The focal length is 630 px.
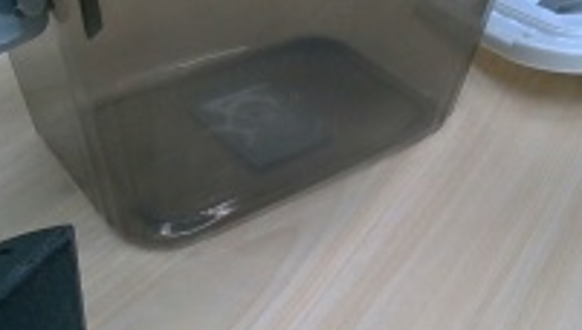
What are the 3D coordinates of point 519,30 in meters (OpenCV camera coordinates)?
(0.140, -0.082, 0.383)

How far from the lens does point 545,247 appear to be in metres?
0.28

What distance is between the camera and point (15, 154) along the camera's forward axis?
1.013ft

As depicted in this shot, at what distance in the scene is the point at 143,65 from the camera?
204 millimetres

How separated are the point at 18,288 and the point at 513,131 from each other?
0.32 m

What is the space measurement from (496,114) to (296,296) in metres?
0.18

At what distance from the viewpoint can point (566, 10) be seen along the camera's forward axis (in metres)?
0.41

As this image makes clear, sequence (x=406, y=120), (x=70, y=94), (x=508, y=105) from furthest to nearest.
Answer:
(x=508, y=105) → (x=406, y=120) → (x=70, y=94)

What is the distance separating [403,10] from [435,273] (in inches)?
4.32

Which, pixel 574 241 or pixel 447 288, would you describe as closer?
pixel 447 288

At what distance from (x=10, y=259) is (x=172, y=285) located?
0.580 feet

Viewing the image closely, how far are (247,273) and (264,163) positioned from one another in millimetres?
46

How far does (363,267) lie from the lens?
0.26m

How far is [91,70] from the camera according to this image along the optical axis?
203mm

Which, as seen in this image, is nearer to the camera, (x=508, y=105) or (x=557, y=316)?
(x=557, y=316)

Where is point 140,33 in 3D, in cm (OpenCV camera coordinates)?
(-4.5, -4.0, 19.6)

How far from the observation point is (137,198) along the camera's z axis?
0.24 meters

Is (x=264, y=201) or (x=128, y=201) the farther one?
(x=264, y=201)

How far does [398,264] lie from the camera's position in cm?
26.4

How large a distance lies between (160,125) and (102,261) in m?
0.07

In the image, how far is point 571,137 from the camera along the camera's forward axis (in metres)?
0.34

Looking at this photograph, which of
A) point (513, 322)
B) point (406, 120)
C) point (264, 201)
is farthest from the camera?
point (406, 120)

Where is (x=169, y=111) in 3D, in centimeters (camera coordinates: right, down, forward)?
(-4.2, -1.8, 22.2)
